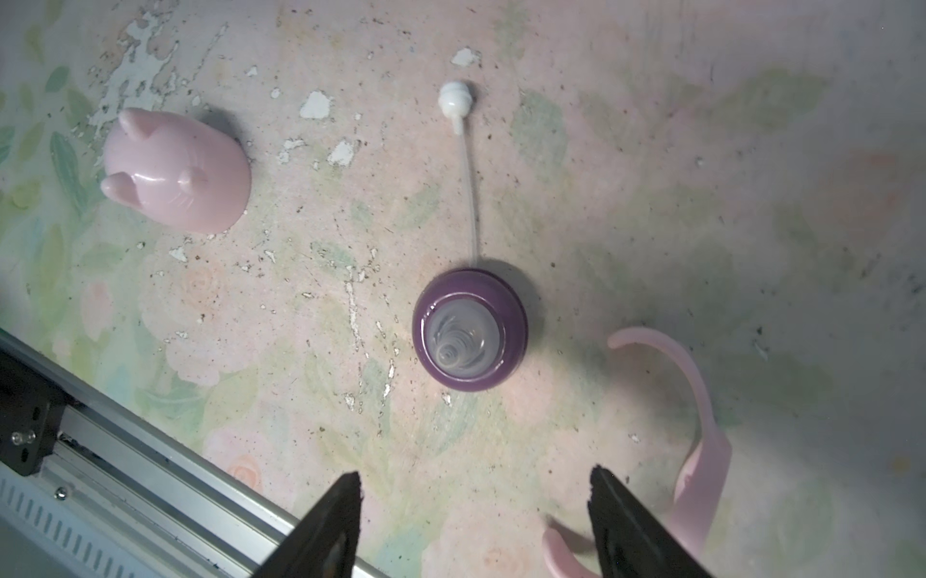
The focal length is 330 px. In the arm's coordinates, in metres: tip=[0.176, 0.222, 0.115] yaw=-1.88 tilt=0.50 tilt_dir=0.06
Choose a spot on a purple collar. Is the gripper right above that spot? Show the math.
Purple collar: pixel (517, 334)
Spot straight below the gripper: (502, 390)
Gap right in the picture: about 0.010 m
Gap up in the picture: about 0.034 m
Picture right, in the arm's axes = (cos(yaw), sin(yaw)) = (cos(-1.88), sin(-1.88)) = (-0.304, -0.953)
Picture up, in the arm's axes = (-sin(yaw), cos(yaw)) = (0.953, -0.304)
Move = gap right * picture right + gap up * picture up = 0.010 * (-0.304, -0.953) + 0.034 * (0.953, -0.304) = (0.029, -0.020) m
Target = tip + move = (0.176, 0.222) + (0.029, -0.020) = (0.205, 0.202) m
Length of the move = sqrt(0.029^2 + (-0.020)^2) = 0.035 m
Lined up (within 0.02 m)? 0.035 >= 0.02, so no
